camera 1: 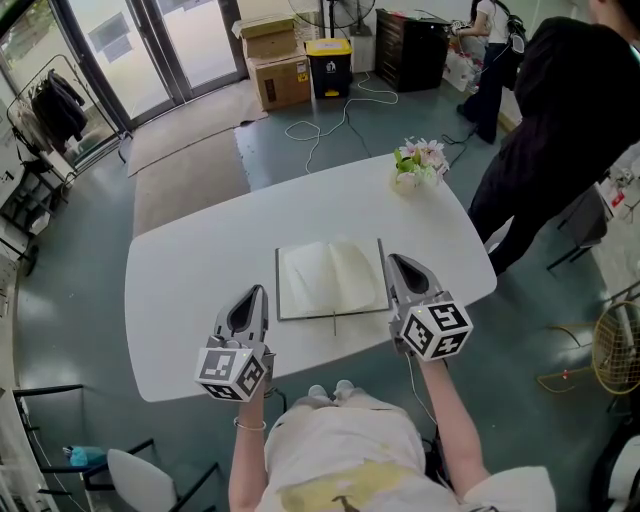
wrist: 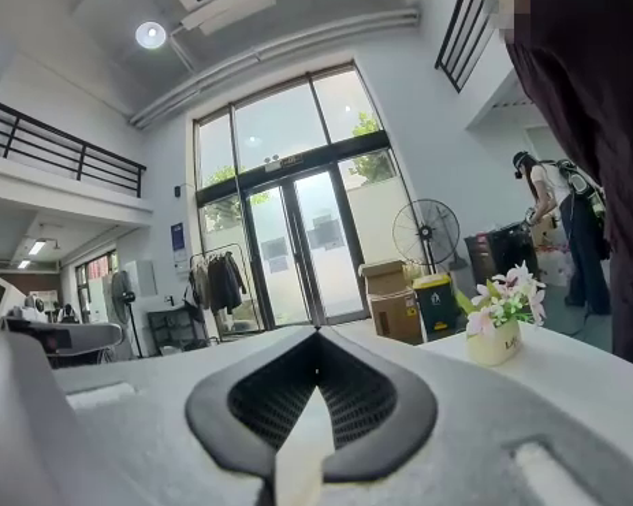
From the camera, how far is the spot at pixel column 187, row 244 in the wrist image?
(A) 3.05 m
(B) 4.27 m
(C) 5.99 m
A
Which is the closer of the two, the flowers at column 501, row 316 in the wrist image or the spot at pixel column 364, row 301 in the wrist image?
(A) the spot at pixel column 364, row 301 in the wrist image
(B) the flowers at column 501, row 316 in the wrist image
B
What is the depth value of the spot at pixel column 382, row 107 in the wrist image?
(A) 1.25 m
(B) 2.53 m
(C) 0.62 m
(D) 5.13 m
B
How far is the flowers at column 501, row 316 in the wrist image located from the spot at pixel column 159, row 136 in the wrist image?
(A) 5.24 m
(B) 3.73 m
A
